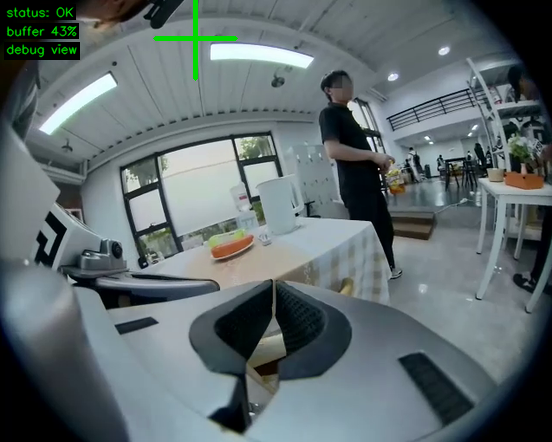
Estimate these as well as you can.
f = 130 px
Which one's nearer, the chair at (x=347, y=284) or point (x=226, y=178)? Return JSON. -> {"answer": "chair at (x=347, y=284)"}
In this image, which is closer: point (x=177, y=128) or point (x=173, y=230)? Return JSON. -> {"answer": "point (x=177, y=128)"}
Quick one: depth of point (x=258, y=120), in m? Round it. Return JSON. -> {"answer_m": 2.3}
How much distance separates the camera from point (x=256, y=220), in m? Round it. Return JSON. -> {"answer_m": 2.1}
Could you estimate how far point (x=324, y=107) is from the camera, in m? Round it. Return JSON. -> {"answer_m": 2.5}
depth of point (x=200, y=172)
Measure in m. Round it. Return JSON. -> {"answer_m": 2.4}
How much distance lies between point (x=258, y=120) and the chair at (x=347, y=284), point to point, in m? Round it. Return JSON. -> {"answer_m": 3.1}
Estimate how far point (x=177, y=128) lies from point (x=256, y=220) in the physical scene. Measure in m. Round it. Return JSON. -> {"answer_m": 2.3}
